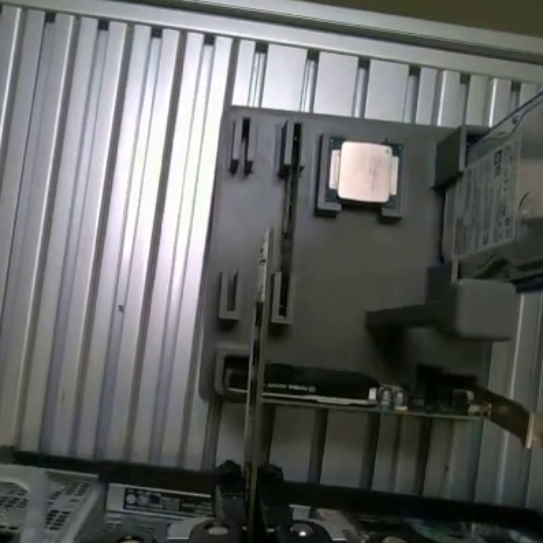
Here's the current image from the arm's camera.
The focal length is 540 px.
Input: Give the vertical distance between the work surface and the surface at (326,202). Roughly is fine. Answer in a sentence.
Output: Its height is 0.02 meters.
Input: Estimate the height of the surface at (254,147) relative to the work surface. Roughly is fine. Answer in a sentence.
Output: Its height is 0.02 meters.
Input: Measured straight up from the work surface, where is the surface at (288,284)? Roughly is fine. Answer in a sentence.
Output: Its height is 0.02 meters.
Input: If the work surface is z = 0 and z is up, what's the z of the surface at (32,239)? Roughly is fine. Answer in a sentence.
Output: Its height is 0.00 meters.
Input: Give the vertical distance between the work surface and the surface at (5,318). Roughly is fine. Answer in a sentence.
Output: It's 0.00 meters up.
